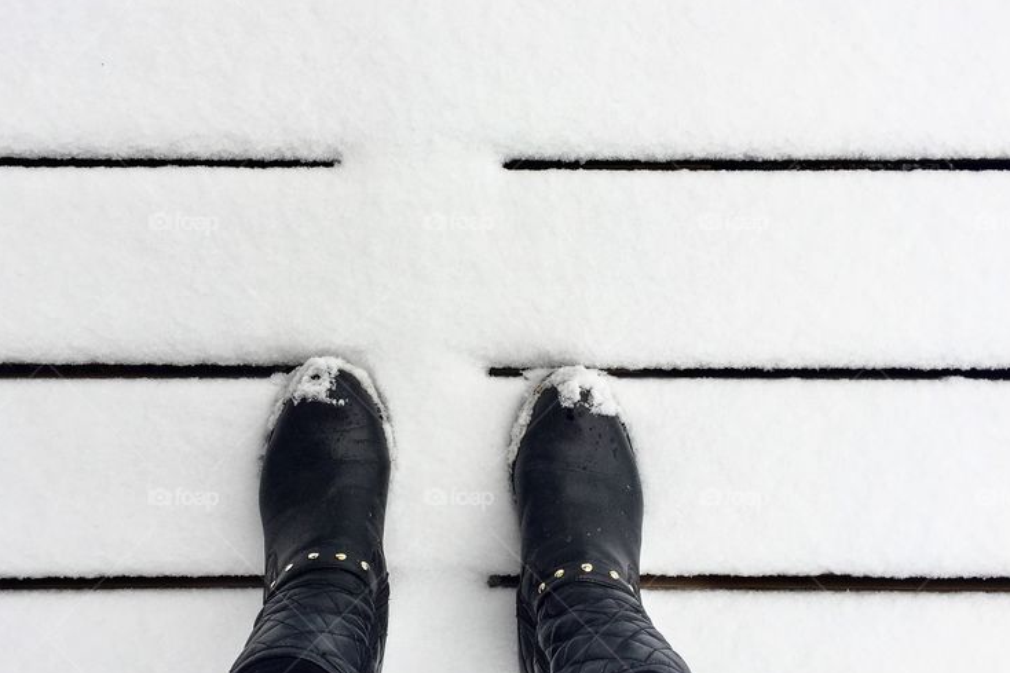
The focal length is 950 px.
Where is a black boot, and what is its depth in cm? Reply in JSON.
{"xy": [579, 549], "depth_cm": 70.3}
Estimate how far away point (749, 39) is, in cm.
71.9
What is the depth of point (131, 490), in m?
0.731
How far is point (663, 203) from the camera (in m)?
0.722
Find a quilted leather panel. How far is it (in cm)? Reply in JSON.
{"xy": [595, 647], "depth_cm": 64.5}
